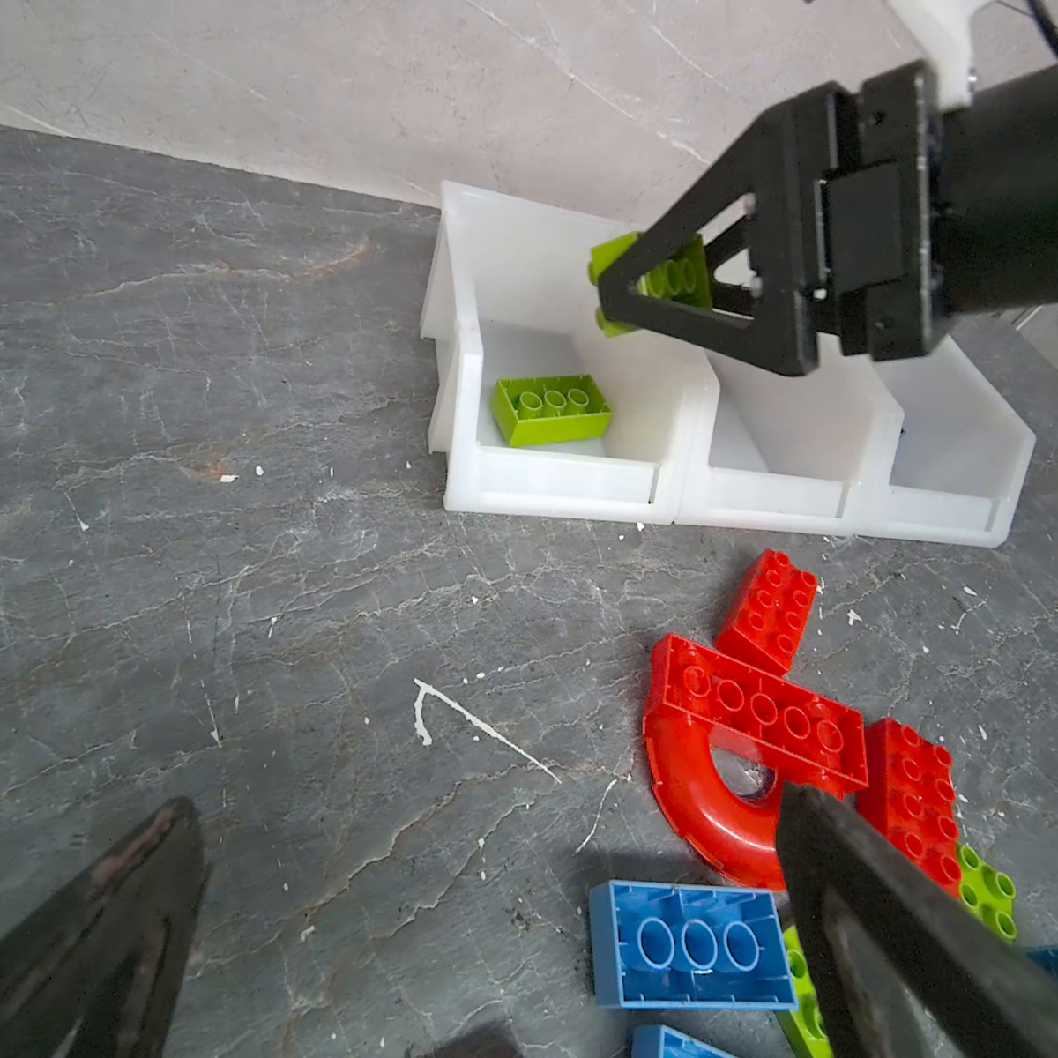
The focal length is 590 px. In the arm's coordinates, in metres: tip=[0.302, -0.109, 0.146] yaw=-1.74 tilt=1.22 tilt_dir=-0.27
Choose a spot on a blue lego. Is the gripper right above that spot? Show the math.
Blue lego: pixel (685, 942)
Going straight down, the gripper lands at: (388, 964)
Gap right in the picture: about 0.100 m
Gap up in the picture: about 0.006 m
Picture right, in the arm's axes = (cos(yaw), sin(yaw)) = (cos(-1.74), sin(-1.74)) = (-0.168, -0.986)
Picture up, in the arm's axes = (-sin(yaw), cos(yaw)) = (0.986, -0.168)
Move = gap right * picture right + gap up * picture up = 0.100 * (-0.168, -0.986) + 0.006 * (0.986, -0.168) = (-0.011, -0.100) m
Target = tip + move = (0.302, -0.109) + (-0.011, -0.100) = (0.291, -0.209) m
Length of the move = sqrt((-0.011)^2 + (-0.100)^2) = 0.101 m
Lined up (within 0.02 m)? 0.101 >= 0.02, so no
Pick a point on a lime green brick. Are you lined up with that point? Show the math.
Lime green brick: pixel (543, 409)
Going straight down, the gripper lands at: (388, 964)
Gap right in the picture: about 0.055 m
Gap up in the picture: about 0.235 m
Picture right, in the arm's axes = (cos(yaw), sin(yaw)) = (cos(-1.74), sin(-1.74)) = (-0.168, -0.986)
Picture up, in the arm's axes = (-sin(yaw), cos(yaw)) = (0.986, -0.168)
Move = gap right * picture right + gap up * picture up = 0.055 * (-0.168, -0.986) + 0.235 * (0.986, -0.168) = (0.222, -0.094) m
Target = tip + move = (0.302, -0.109) + (0.222, -0.094) = (0.524, -0.203) m
Length of the move = sqrt(0.222^2 + (-0.094)^2) = 0.241 m
Lined up (within 0.02 m)? 0.241 >= 0.02, so no
